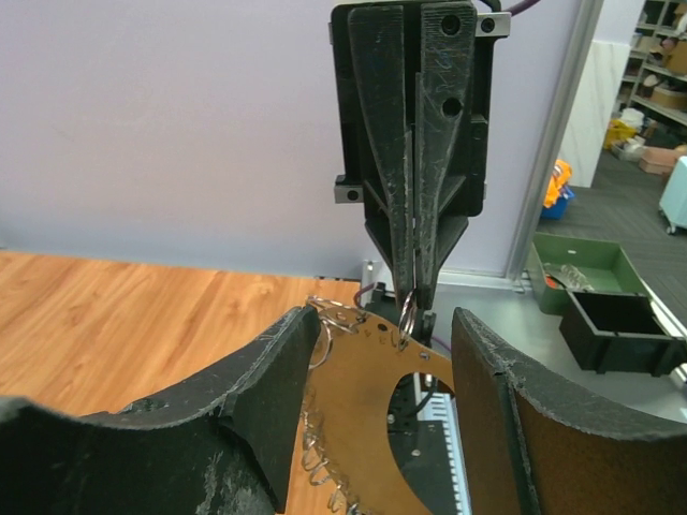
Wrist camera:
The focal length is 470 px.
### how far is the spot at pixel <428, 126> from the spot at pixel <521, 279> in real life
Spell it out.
seventy-eight centimetres

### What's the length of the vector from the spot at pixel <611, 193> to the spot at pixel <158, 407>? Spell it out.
four hundred thirty-six centimetres

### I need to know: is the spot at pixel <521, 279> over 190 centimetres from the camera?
no

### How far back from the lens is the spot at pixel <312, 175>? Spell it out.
eighty-three centimetres

